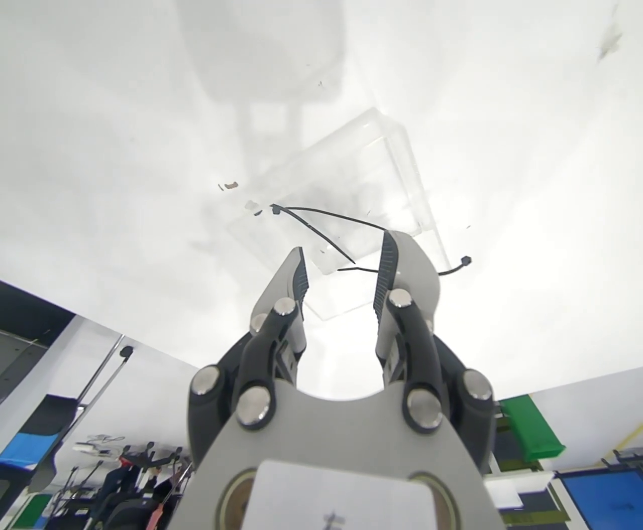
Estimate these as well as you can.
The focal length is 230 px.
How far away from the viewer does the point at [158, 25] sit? approx. 9.5 centimeters
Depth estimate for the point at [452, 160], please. approx. 13.8 centimeters
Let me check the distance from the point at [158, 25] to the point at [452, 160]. approx. 15.8 centimeters
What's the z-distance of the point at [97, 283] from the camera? approx. 17.5 centimeters
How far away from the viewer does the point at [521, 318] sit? approx. 24.8 centimeters
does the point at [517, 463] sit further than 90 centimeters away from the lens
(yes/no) yes
